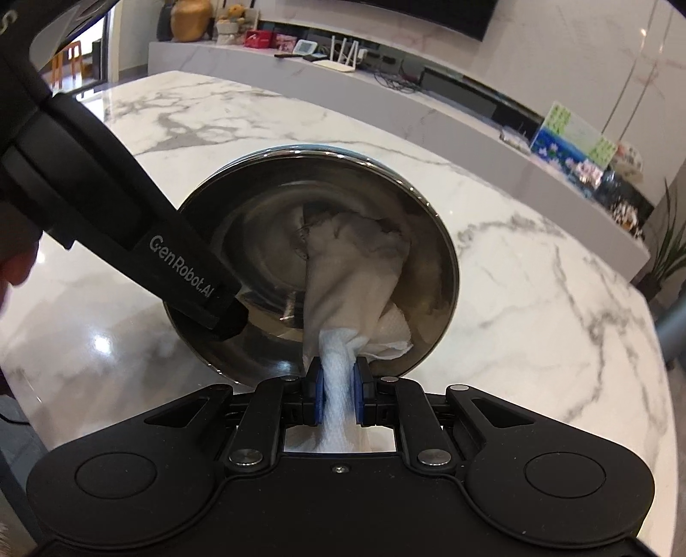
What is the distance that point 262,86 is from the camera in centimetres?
143.1

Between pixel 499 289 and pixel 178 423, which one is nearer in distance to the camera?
pixel 178 423

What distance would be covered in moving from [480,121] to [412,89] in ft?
1.186

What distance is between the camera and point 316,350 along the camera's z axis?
0.457ft

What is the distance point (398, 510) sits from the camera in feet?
0.140

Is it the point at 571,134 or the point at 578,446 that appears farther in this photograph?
the point at 571,134

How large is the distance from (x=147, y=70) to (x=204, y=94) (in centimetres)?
227.6

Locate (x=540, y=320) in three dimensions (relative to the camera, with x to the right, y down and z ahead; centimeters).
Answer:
(19.1, 3.1, 26.5)

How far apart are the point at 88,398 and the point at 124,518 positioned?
0.486 ft

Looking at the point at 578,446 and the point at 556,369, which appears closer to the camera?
the point at 578,446

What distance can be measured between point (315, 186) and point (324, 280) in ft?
0.135

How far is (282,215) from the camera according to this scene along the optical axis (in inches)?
5.18

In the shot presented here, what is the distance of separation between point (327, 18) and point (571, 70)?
4.093 feet

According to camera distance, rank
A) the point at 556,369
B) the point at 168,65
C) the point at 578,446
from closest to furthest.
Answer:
the point at 578,446
the point at 556,369
the point at 168,65

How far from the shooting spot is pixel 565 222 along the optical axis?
113.4 centimetres

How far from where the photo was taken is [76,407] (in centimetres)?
12.5

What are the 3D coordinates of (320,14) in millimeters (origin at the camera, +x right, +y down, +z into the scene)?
(-110, -1474, 1258)

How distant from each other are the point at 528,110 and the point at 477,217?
131.7cm

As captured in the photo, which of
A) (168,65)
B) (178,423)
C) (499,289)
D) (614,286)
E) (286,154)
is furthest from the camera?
(168,65)

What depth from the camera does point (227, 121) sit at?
0.389 m

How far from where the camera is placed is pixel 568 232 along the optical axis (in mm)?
1146

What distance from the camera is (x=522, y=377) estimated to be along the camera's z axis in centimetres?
21.5

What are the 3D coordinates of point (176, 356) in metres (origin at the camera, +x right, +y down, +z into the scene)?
(-0.095, 0.039, 0.166)
